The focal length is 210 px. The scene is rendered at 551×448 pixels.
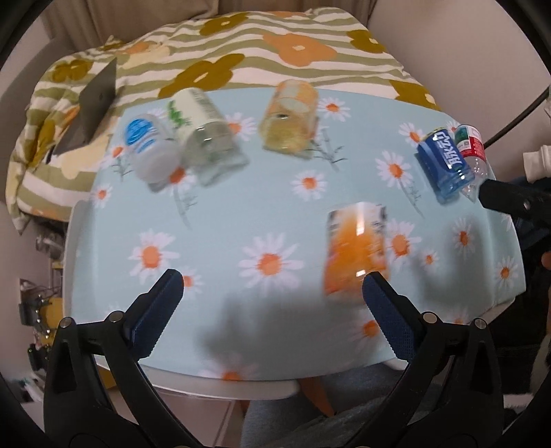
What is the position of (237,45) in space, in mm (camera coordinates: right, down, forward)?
(-138, -618, 608)

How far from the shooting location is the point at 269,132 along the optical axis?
0.229 meters

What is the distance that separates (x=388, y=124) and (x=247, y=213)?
0.859 feet

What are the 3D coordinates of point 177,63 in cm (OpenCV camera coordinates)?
(-39.0, -59.2, 63.9)

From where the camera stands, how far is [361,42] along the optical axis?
0.694 m

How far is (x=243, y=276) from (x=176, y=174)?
15.0 cm

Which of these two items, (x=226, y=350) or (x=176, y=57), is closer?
(x=226, y=350)

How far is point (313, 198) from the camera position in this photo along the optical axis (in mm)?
237

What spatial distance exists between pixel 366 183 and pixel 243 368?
0.828 feet

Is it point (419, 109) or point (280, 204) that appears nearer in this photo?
point (280, 204)

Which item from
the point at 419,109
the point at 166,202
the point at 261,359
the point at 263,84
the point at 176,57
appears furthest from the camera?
the point at 176,57

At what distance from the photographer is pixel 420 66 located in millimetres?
657

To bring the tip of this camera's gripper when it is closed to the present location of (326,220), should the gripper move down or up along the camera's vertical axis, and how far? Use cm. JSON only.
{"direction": "up", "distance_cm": 2.4}

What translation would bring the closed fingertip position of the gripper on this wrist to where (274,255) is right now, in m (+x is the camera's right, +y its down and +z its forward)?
(0.001, 0.011, 0.083)

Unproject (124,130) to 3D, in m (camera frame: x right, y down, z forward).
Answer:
(-0.184, -0.099, 0.200)

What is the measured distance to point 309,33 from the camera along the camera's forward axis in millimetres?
717

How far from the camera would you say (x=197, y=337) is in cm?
17.9

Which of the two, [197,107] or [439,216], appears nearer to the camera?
[197,107]

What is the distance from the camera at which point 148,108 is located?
29.0 centimetres

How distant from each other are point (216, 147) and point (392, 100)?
33.3 cm

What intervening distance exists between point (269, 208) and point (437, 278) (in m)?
0.236

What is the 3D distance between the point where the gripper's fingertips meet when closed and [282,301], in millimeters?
87

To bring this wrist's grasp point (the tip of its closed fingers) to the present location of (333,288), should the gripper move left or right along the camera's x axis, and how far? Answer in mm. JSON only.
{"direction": "right", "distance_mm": 51}

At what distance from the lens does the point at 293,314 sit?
19.3cm

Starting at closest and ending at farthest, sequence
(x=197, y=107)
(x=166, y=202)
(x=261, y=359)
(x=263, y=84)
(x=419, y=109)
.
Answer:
1. (x=261, y=359)
2. (x=197, y=107)
3. (x=166, y=202)
4. (x=419, y=109)
5. (x=263, y=84)

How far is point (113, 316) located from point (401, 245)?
0.889 ft

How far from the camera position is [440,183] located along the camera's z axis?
225 millimetres
